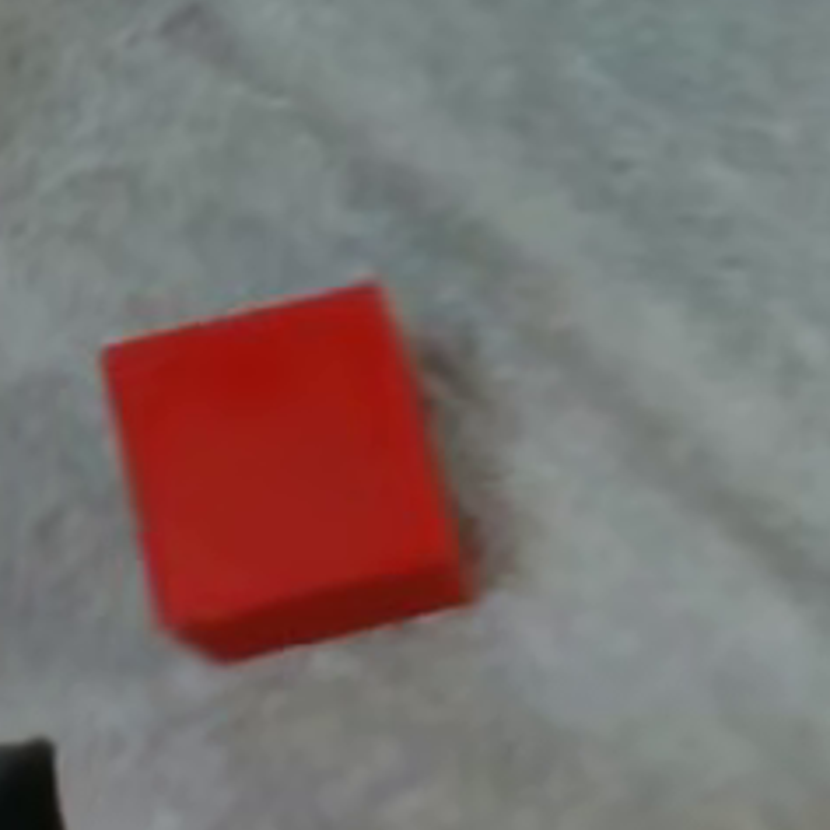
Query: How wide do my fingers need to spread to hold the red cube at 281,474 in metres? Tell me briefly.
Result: Probably around 0.044 meters.
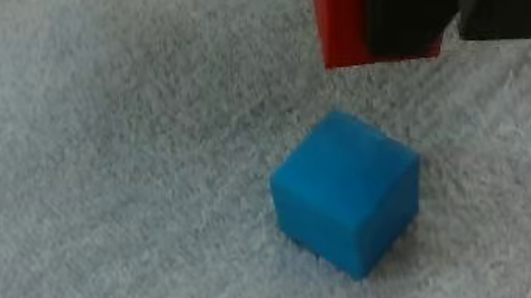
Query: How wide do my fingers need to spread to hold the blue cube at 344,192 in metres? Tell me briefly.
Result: Probably around 0.055 meters.
